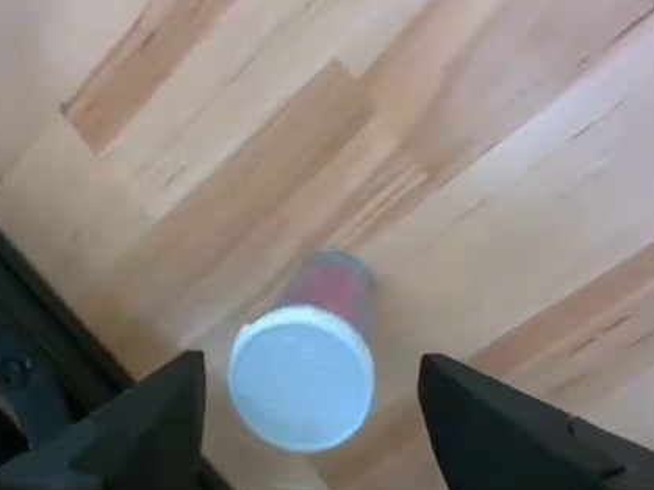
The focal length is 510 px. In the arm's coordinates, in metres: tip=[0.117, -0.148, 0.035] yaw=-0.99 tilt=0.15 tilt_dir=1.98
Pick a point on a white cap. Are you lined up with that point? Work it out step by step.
White cap: pixel (299, 379)
Where the gripper would land: (315, 373)
Gap right in the picture ≈ -0.001 m
Gap up in the picture ≈ 0.009 m
Picture right, in the arm's axes = (cos(yaw), sin(yaw)) = (cos(-0.99), sin(-0.99)) = (0.549, -0.836)
Picture up, in the arm's axes = (-sin(yaw), cos(yaw)) = (0.836, 0.549)
Move = gap right · picture right + gap up · picture up = -0.001 · (0.549, -0.836) + 0.009 · (0.836, 0.549) = (0.007, 0.006) m
Goal = tip + move = (0.117, -0.148) + (0.007, 0.006) = (0.124, -0.142) m
Distance to move = √(0.007² + 0.006²) = 0.009 m
Lined up (within 0.02 m)? 0.009 < 0.02, so yes
